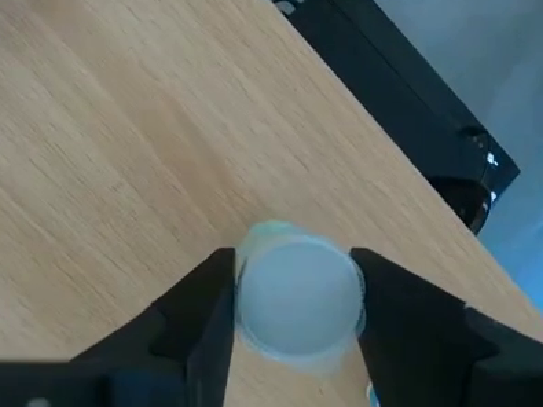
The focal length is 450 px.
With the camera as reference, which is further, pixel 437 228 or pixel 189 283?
pixel 437 228

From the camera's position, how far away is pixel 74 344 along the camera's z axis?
149mm

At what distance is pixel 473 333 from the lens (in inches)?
2.57

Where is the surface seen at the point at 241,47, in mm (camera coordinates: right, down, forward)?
(-11, -54, 150)

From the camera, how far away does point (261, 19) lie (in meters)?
0.151

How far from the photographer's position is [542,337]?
18.6cm

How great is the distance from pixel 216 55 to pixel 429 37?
117.4 cm

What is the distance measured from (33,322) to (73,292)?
16 mm

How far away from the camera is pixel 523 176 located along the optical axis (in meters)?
1.257

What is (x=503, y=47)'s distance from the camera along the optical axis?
48.05 inches

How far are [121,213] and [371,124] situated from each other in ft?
0.308

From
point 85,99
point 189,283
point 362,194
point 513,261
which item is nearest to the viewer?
point 189,283

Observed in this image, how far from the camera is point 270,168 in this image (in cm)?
15.7

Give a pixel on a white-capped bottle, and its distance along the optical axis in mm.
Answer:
[300,300], 91 mm

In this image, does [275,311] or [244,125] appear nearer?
[275,311]

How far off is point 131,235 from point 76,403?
120mm

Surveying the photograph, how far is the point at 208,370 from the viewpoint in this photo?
2.83 inches

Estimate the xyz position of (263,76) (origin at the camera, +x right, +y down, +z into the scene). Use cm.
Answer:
(-0.3, -4.4, 15.3)
